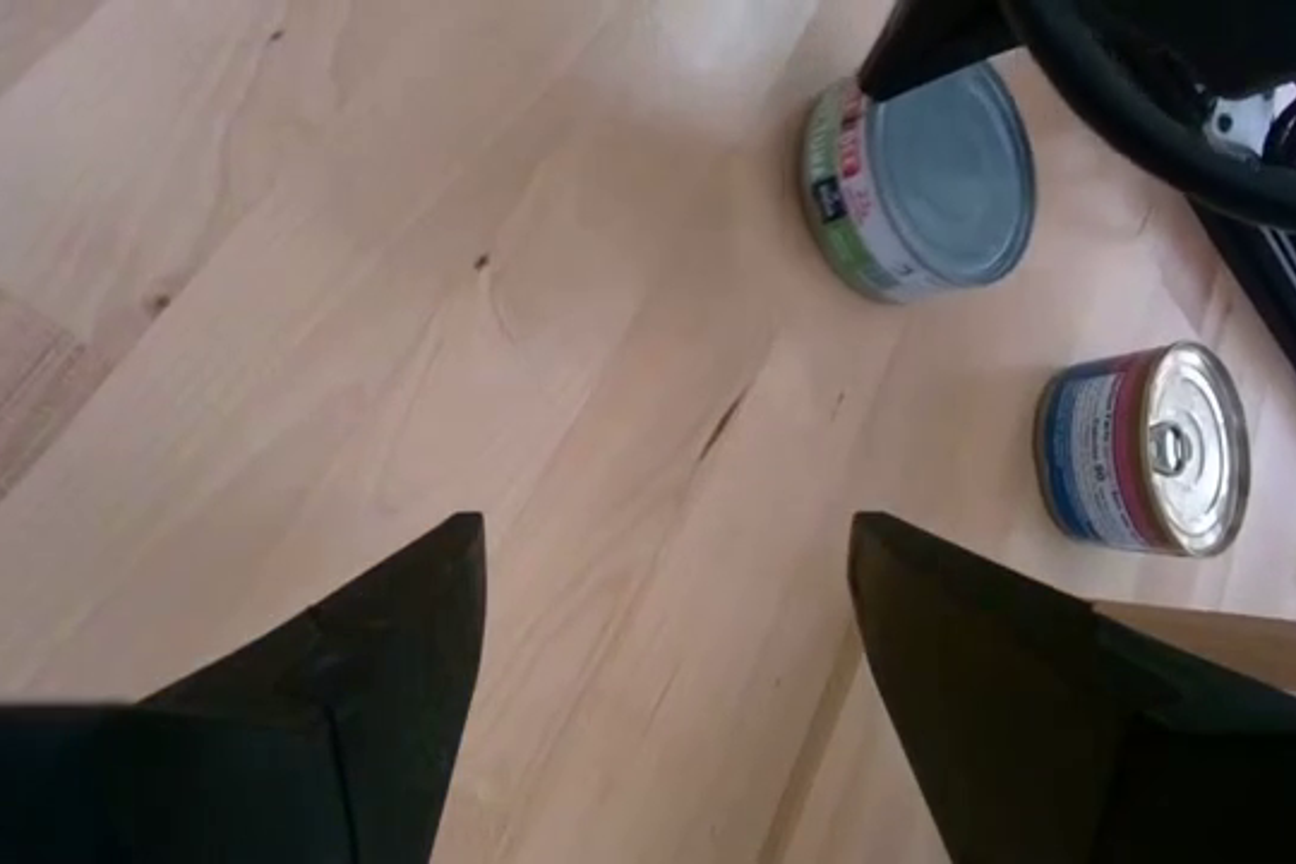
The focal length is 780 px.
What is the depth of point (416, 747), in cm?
7.9
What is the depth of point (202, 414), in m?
0.17
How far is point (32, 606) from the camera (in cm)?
14.8
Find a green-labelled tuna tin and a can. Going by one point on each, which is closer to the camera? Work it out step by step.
Green-labelled tuna tin: at (915, 159), depth ≈ 24.4 cm
Can: at (1138, 411), depth ≈ 28.7 cm
Depths: 24.4 < 28.7
Closer: green-labelled tuna tin
